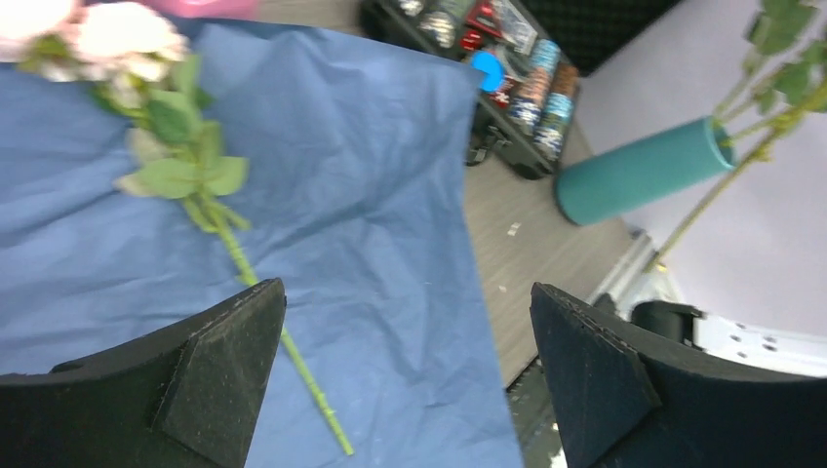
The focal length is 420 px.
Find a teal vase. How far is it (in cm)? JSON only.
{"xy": [610, 184], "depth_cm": 58.3}
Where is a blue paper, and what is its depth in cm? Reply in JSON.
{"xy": [342, 109], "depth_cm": 40.4}
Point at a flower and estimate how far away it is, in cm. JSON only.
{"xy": [125, 39], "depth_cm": 30.3}
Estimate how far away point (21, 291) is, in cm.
27.8
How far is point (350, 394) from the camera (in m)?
0.390
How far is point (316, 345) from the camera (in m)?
0.382
